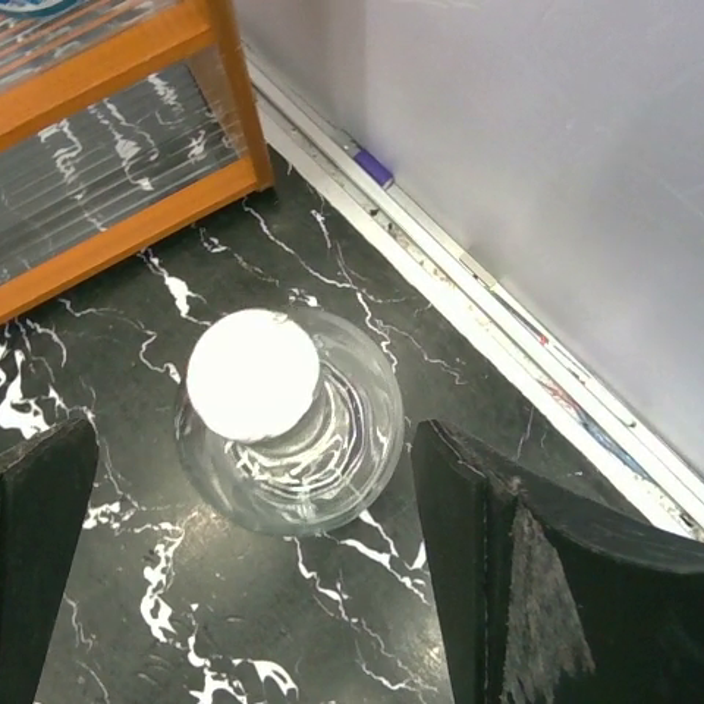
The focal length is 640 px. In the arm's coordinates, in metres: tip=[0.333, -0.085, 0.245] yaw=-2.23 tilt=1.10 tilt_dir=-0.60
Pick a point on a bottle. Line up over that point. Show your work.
Bottle: pixel (289, 409)
Going straight down, the gripper lands at: (255, 433)
Gap right in the picture ≈ 0.008 m
Gap up in the picture ≈ 0.006 m
Picture right, in the arm's axes = (cos(yaw), sin(yaw)) = (cos(-2.23), sin(-2.23)) = (-0.612, -0.790)
Picture up, in the arm's axes = (-sin(yaw), cos(yaw)) = (0.790, -0.612)
Move = gap right · picture right + gap up · picture up = 0.008 · (-0.612, -0.790) + 0.006 · (0.790, -0.612) = (0.000, -0.010) m
New position = tip + move = (0.333, -0.085) + (0.000, -0.010) = (0.333, -0.095) m
Distance to move = √(0.000² + (-0.010)²) = 0.010 m
Already lined up (within 0.02 m)? 0.010 < 0.02, so yes
